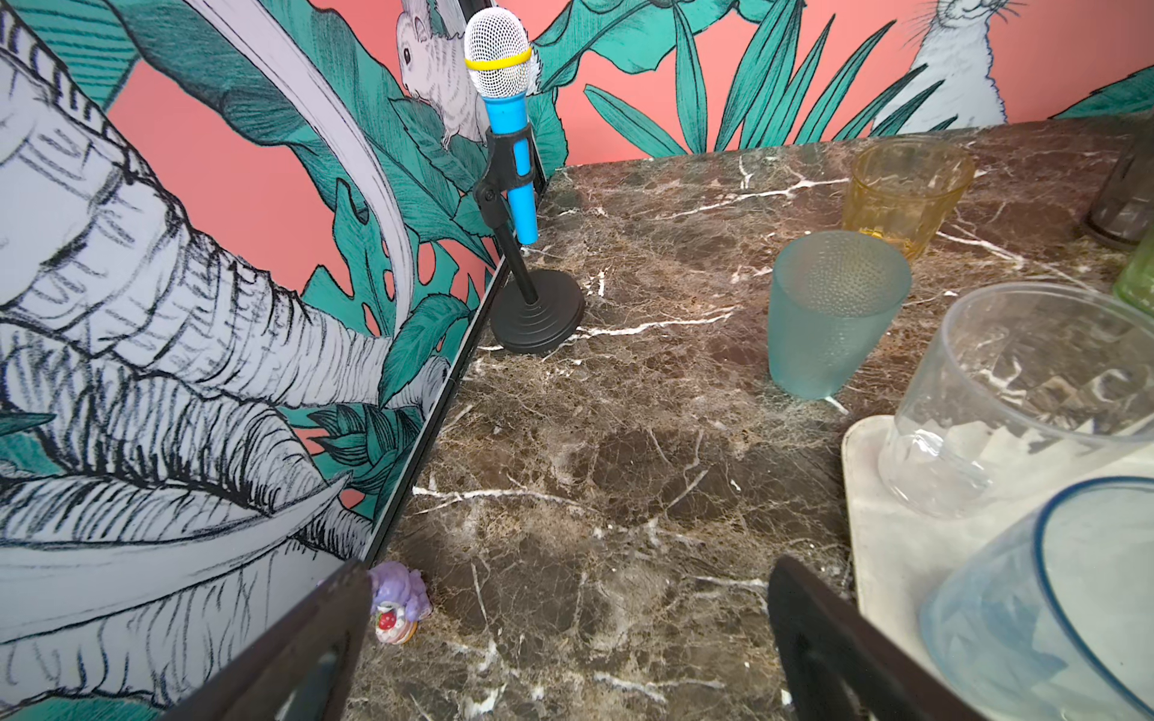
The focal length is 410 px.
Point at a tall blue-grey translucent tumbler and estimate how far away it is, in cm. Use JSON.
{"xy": [843, 279], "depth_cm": 27.0}
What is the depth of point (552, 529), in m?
0.34
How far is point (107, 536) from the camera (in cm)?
23.7
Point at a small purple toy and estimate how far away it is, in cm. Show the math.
Pixel: (402, 604)
Opposite edges: (397, 561), (405, 641)
Size in the image = sqrt((405 - 397)**2 + (641 - 561)**2) = 80 px
Physical size ~ 5.9 cm
Distance from the camera = focal length * physical size / size in the image = 410 * 5.9 / 80 = 30.2 cm
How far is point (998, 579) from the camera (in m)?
0.17
